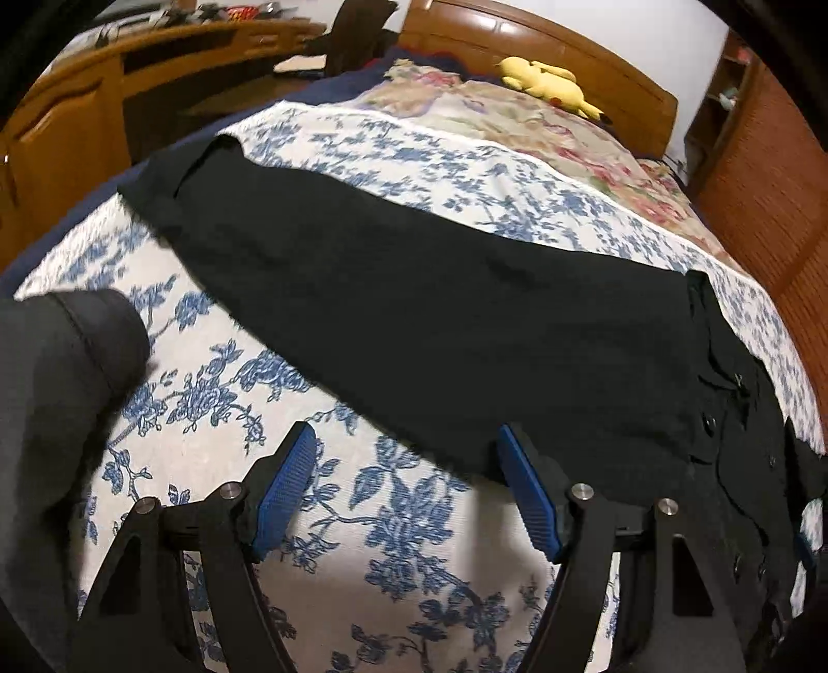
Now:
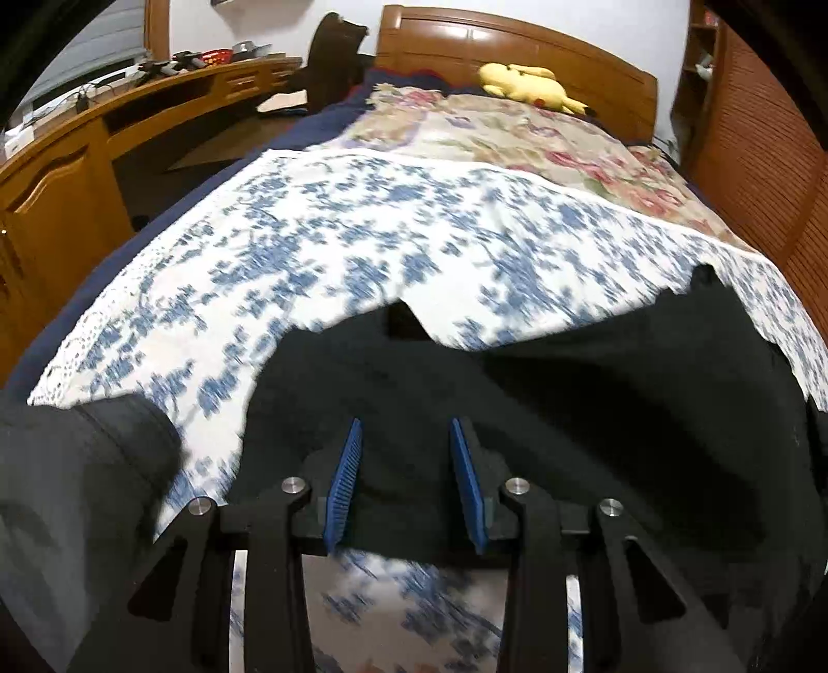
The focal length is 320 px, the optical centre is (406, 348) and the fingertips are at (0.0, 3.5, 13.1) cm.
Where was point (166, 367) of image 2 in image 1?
[148, 281]
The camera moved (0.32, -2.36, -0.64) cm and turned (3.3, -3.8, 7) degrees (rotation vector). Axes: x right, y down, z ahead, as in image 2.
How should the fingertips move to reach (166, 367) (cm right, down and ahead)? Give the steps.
Same point in image 1: (148, 281)
Lens distortion: too large to triangulate
Depth ≈ 14.9 cm
Right of the camera ≈ -14.2 cm
Down from the camera ≈ 1.1 cm
From the fingertips = (right, down, depth) - fingertips = (-14.2, 1.1, 14.9) - (0.0, 3.5, 13.1) = (-14.2, -2.4, 1.8) cm
Between the fingers? no
